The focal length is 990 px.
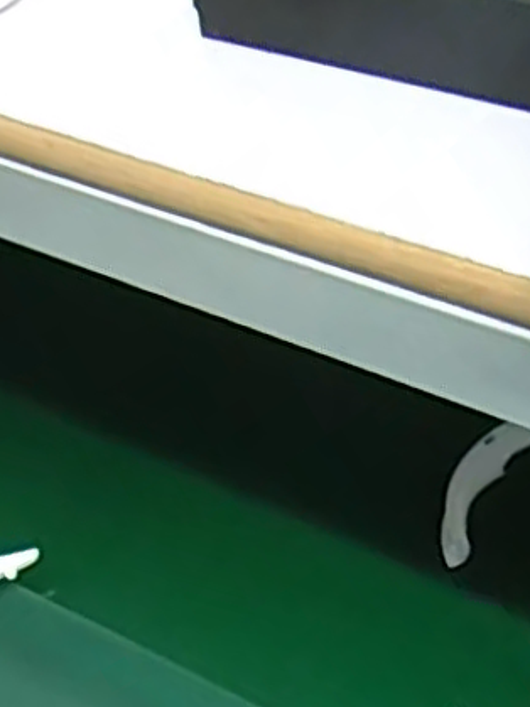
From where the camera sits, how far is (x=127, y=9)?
15.79 inches

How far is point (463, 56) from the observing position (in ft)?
0.993

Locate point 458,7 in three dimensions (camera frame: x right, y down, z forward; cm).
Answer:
(5.8, -10.3, 29.5)

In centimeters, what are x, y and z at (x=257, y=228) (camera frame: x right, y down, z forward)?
(-0.2, -3.7, 29.3)

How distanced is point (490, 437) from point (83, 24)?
444mm

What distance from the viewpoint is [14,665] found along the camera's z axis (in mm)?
674

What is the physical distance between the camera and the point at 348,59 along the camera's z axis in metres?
0.322

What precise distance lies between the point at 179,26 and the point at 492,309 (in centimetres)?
21.5

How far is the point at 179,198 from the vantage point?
30.1 cm

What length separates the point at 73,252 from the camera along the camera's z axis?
35.2 centimetres

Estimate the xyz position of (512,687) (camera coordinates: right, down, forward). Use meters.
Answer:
(0.158, 0.213, 0.634)

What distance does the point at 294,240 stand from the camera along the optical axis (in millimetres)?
290

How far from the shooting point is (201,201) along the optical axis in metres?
0.297

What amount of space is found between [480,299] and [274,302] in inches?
2.80

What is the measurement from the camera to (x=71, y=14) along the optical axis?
39.2 cm
